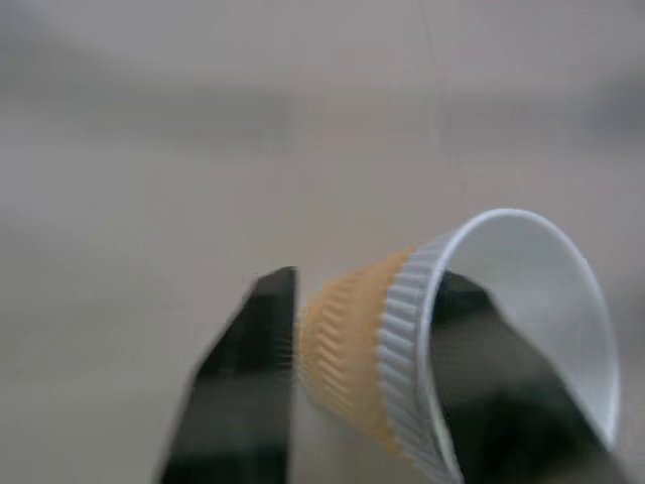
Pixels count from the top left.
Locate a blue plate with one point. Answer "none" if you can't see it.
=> none
does pixel (251, 191) exceed 25 cm in distance from the camera
True or false?
=> False
I want to know how far pixel (458, 288) is from the camera. In centimetres, please. A rough figure will do.
=> 8
